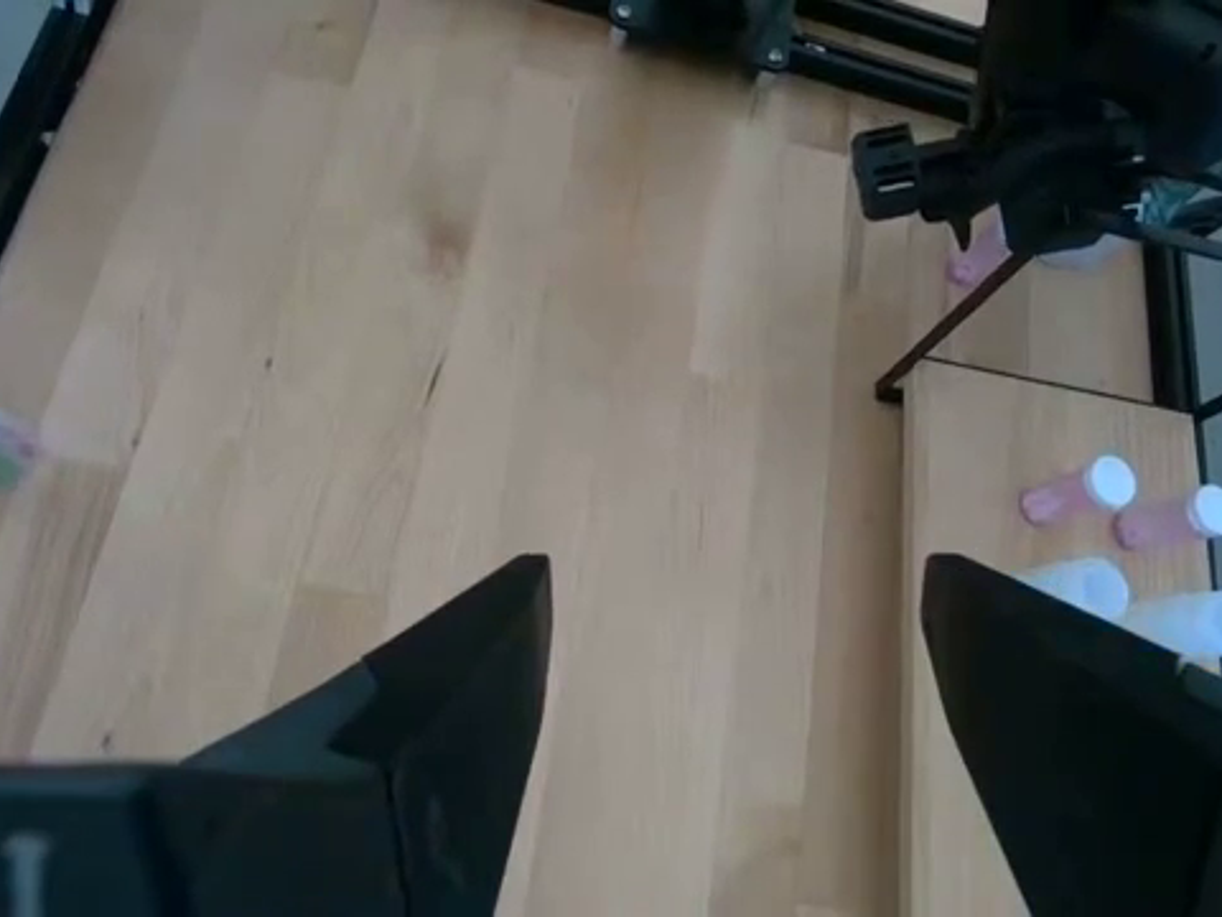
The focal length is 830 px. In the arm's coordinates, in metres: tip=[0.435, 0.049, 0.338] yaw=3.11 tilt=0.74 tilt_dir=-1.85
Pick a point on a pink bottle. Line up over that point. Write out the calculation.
Pink bottle: at (1162, 523)
Going straight down, the gripper lands at: (520, 712)
Gap right in the picture: about 0.344 m
Gap up in the picture: about 0.101 m
Picture right, in the arm's axes = (cos(yaw), sin(yaw)) = (cos(3.11), sin(3.11)) = (-1.000, 0.032)
Picture up, in the arm's axes = (-sin(yaw), cos(yaw)) = (-0.032, -1.000)
Move = gap right * picture right + gap up * picture up = 0.344 * (-1.000, 0.032) + 0.101 * (-0.032, -1.000) = (-0.347, -0.090) m
New position = tip + move = (0.435, 0.049) + (-0.347, -0.090) = (0.088, -0.041) m
Length of the move = sqrt((-0.347)^2 + (-0.090)^2) = 0.358 m
Lined up before moving (within 0.02 m)? 0.358 >= 0.02, so no
